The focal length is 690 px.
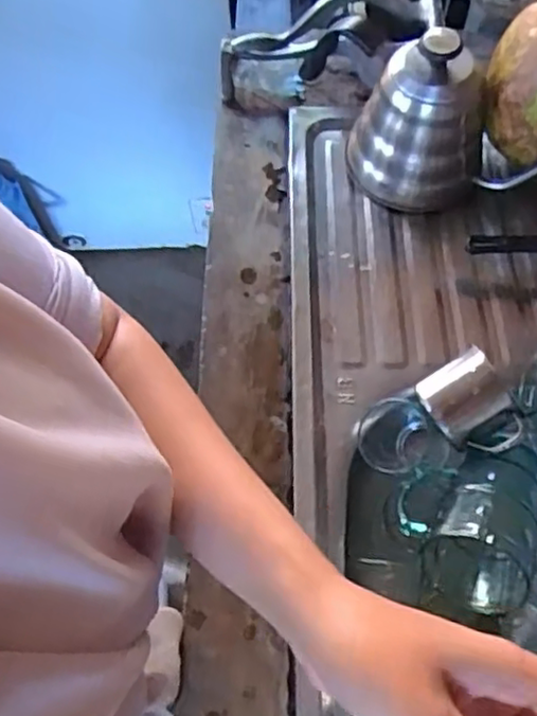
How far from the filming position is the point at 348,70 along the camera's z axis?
80.4 cm

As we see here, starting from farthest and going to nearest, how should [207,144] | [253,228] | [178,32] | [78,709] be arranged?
[207,144]
[178,32]
[253,228]
[78,709]

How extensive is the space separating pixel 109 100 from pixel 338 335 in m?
1.024

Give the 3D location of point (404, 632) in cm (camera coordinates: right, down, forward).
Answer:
(5.6, 11.3, 29.2)

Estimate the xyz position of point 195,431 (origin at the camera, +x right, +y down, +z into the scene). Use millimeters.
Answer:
(-40, 39, 374)

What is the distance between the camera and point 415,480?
1.856 ft

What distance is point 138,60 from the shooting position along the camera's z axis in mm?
1324

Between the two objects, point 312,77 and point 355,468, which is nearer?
point 355,468

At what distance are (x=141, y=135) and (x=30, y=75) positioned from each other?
0.254 meters

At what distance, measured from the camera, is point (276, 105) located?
78.3cm

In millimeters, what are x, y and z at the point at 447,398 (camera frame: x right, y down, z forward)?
(143, 32, 557)

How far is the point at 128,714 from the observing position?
301 millimetres

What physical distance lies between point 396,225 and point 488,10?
24.4 centimetres

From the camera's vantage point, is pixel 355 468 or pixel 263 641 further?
pixel 355 468

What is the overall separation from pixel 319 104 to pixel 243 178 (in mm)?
149

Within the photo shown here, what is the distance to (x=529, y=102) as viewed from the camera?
596mm

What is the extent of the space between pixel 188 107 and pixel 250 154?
750 millimetres

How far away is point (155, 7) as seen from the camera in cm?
120.7

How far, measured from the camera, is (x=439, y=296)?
71.1cm

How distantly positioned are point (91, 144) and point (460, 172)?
3.478ft

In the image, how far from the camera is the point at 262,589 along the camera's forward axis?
1.031 ft

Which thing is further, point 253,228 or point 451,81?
point 253,228

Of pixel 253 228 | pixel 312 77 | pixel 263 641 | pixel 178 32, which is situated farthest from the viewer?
pixel 178 32
